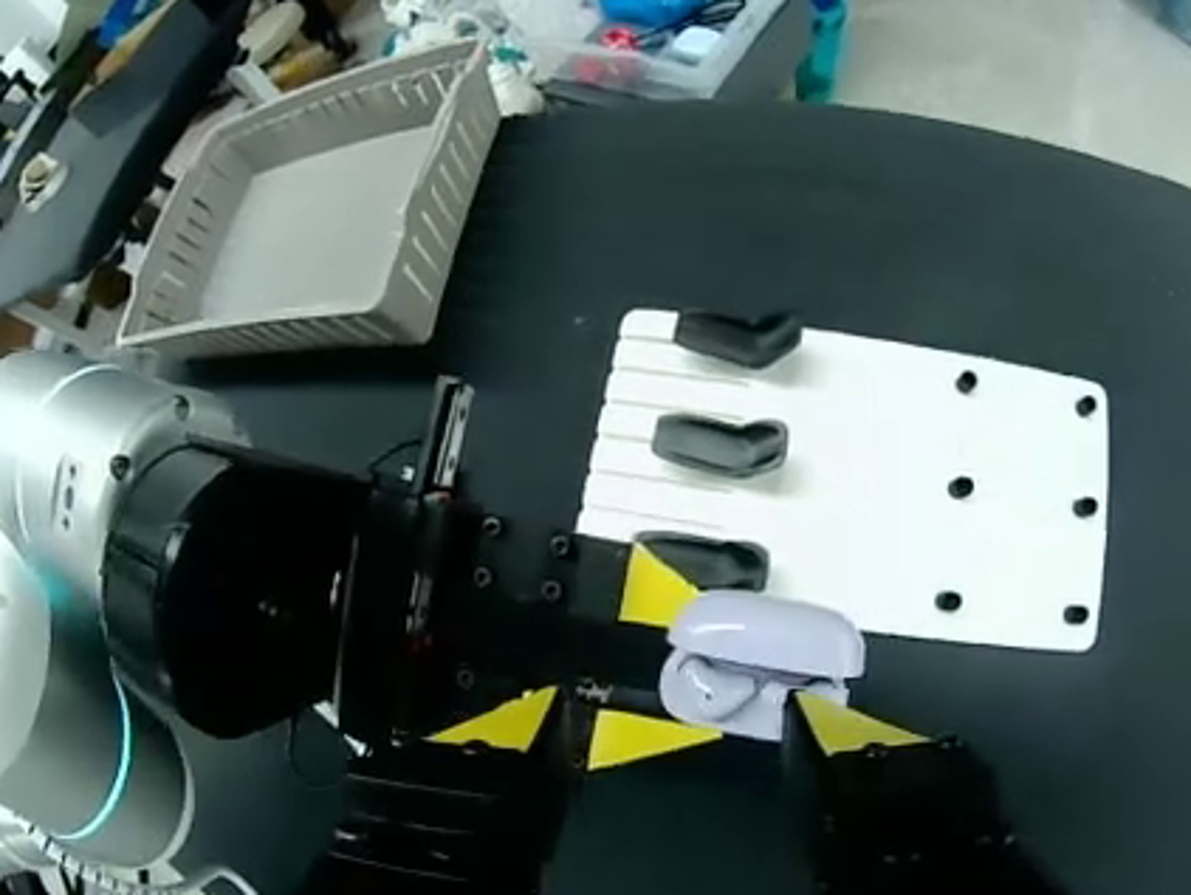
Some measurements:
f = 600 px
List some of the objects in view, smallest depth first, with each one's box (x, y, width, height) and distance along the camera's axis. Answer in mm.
1. black plastic handle: [632, 531, 138, 59], 280 mm
2. black plastic handle: [652, 412, 135, 68], 292 mm
3. white board: [576, 311, 533, 341], 299 mm
4. black plastic handle: [675, 311, 127, 59], 300 mm
5. gray plastic basket: [119, 42, 381, 317], 421 mm

